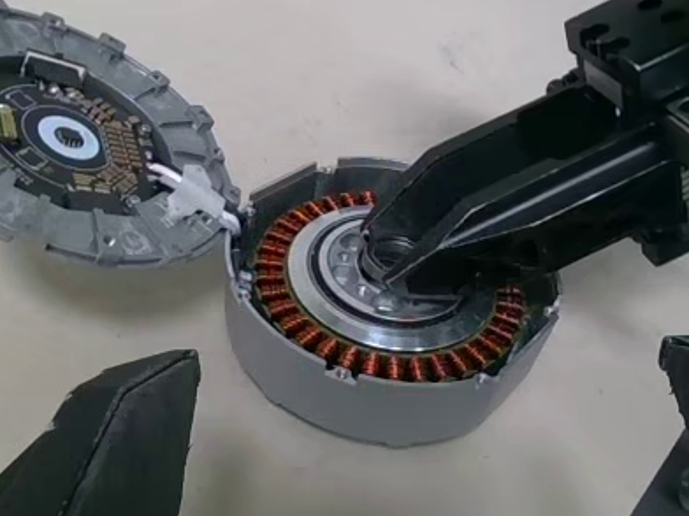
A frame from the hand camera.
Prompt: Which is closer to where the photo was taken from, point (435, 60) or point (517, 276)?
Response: point (517, 276)

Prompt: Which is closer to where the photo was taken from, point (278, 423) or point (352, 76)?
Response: point (278, 423)

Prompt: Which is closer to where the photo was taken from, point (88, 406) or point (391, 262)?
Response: point (88, 406)

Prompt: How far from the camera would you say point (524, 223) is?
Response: 6.1 in

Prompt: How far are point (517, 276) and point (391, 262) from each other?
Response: 1.2 in

